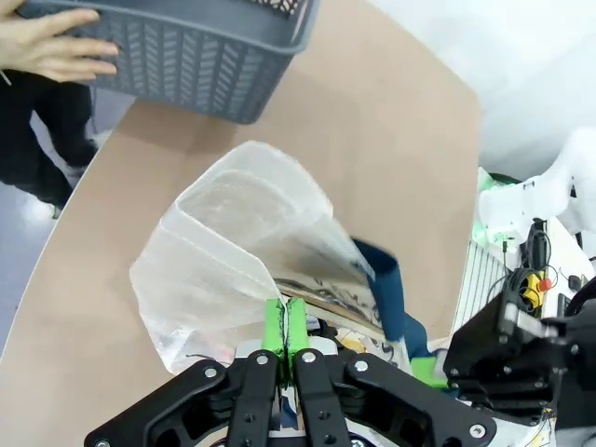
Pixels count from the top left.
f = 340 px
ok so the store located at (196, 56) and the spot at (543, 192), which one is further away from the camera in this shot
the spot at (543, 192)
ok so the spot at (322, 399) and the spot at (431, 74), which one is further away from the camera in this shot
the spot at (431, 74)
ok so the spot at (506, 230) and the spot at (178, 185), which one is further away from the camera in this shot
the spot at (506, 230)
ok so the spot at (41, 59) and the spot at (558, 222), which one is further away from the camera in this shot
the spot at (558, 222)
Between the store located at (196, 56) and the spot at (543, 192), what's the distance? No need to be exact. Spell it out.
seventy-eight centimetres
